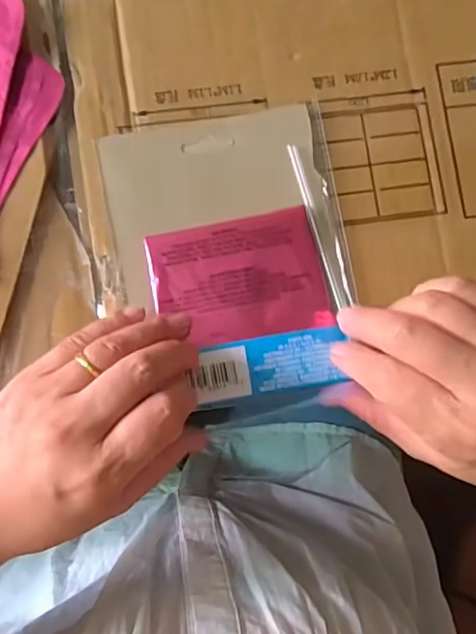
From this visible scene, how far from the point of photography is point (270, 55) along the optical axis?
310mm

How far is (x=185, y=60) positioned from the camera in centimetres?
30.4

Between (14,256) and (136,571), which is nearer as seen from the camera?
(14,256)

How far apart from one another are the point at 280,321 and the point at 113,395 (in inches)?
4.03

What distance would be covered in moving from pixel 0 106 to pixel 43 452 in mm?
189

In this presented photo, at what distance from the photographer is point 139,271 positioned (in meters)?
0.277

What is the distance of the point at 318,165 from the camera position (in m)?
0.298

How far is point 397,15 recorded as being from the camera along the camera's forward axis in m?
0.324

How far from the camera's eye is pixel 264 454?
0.482 metres

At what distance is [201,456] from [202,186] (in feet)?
0.895

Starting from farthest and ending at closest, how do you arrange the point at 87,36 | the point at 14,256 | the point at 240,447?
the point at 240,447 → the point at 87,36 → the point at 14,256

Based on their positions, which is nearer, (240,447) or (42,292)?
(42,292)

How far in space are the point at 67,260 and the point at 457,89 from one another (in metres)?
0.238

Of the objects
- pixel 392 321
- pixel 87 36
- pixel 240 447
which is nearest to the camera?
pixel 392 321

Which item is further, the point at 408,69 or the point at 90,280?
the point at 408,69

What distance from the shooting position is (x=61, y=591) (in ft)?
1.112

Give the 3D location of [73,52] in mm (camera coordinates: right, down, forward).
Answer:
(-92, -145, 298)

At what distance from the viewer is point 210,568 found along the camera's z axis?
316 millimetres

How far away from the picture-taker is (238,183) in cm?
29.1

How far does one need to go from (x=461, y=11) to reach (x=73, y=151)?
23.7cm

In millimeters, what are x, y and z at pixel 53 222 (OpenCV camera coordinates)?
(-99, -50, 281)

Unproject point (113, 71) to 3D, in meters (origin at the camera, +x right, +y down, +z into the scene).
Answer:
(-0.069, -0.134, 0.299)

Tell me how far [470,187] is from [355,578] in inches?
9.79
